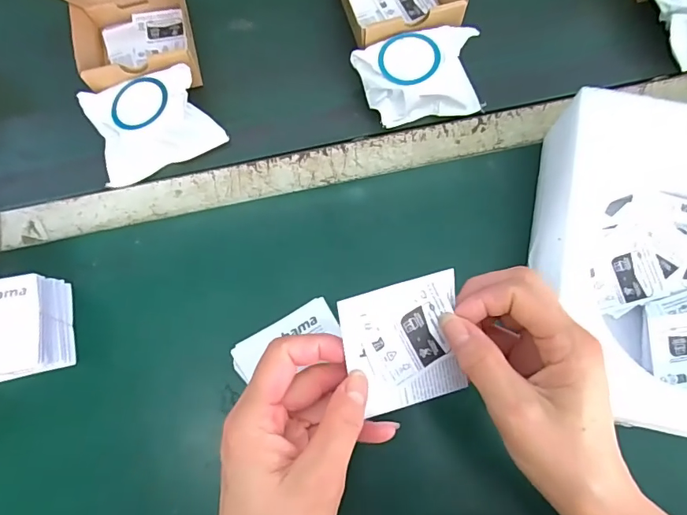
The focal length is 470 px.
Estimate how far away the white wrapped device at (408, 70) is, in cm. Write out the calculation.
Opposite edges: (350, 57), (479, 34)
True size ≈ 12.0 cm
Size in the image = √((479 − 350)² + (57 − 34)²) = 131 px
Depth = focal length × true size / size in the image = 470 × 12.0 / 131 = 43.1 cm
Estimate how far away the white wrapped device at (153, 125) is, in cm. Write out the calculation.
Opposite edges: (107, 175), (228, 136)
True size ≈ 11.6 cm
Size in the image = √((228 − 107)² + (175 − 136)²) = 127 px
Depth = focal length × true size / size in the image = 470 × 11.6 / 127 = 42.9 cm
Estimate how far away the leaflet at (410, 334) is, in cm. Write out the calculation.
Opposite edges: (340, 333), (455, 300)
True size ≈ 6.8 cm
Size in the image = √((455 − 340)² + (333 − 300)²) = 120 px
Depth = focal length × true size / size in the image = 470 × 6.8 / 120 = 26.6 cm
